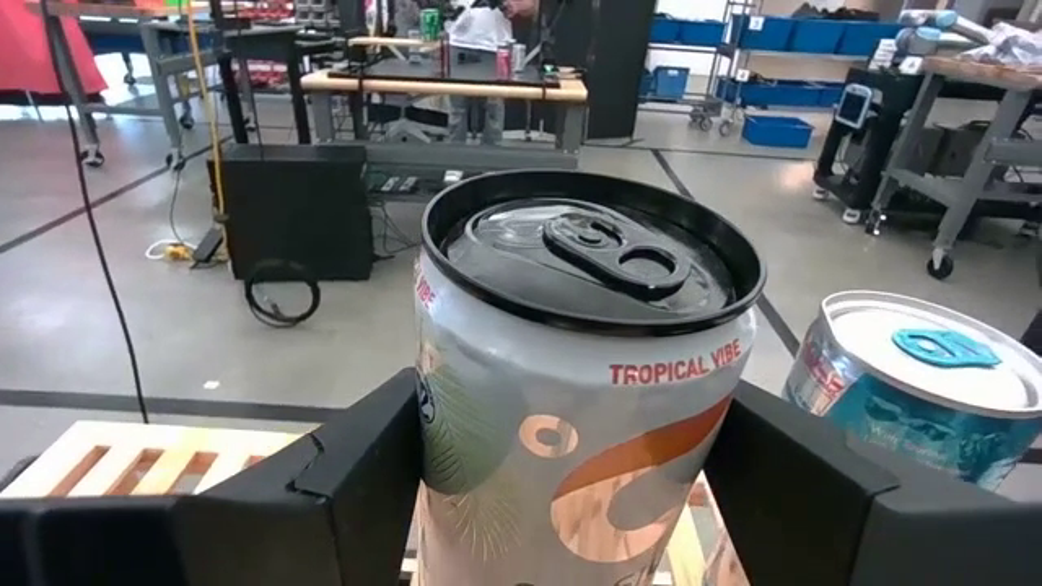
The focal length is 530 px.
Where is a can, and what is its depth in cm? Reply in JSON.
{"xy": [591, 279], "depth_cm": 8.2}
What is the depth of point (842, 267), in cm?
274.6
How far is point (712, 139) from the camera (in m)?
4.989
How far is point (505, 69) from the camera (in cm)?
240.2
